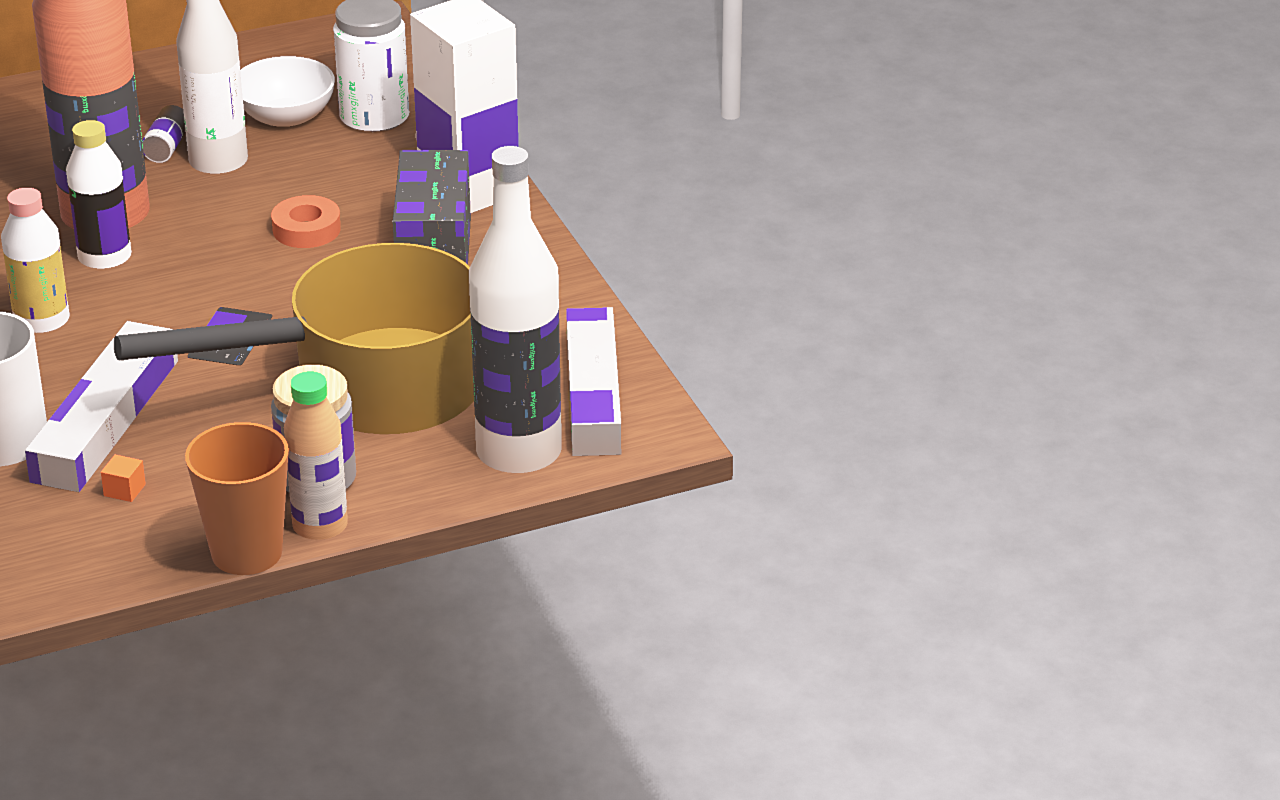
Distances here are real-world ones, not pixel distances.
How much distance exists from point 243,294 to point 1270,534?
1.406m

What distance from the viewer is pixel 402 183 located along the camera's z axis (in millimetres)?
2830

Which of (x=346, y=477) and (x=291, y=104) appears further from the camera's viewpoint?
(x=291, y=104)

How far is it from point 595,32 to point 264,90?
61.36 inches

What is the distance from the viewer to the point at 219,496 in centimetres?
241.6

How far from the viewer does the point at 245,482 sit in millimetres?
2406

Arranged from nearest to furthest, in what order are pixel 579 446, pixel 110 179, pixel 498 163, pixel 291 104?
pixel 498 163, pixel 579 446, pixel 110 179, pixel 291 104

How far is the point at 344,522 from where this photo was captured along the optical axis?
2523mm

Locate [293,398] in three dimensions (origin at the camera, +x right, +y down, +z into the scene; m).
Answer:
(-0.287, -0.001, 2.447)

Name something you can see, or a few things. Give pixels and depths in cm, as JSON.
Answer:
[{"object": "bowl", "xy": [286, 89], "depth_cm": 311.3}, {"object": "bottle", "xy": [315, 460], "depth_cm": 246.6}]

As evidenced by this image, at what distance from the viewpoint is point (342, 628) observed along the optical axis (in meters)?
3.451

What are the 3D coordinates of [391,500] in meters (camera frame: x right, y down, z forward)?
(-0.215, 0.087, 2.559)

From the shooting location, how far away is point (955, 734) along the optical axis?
130.02 inches

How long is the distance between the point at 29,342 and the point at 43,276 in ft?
0.596

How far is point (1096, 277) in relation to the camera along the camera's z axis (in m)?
4.050

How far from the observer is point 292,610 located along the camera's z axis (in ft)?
11.409

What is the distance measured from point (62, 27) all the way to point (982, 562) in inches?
52.92

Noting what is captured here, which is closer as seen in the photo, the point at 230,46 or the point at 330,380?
the point at 330,380
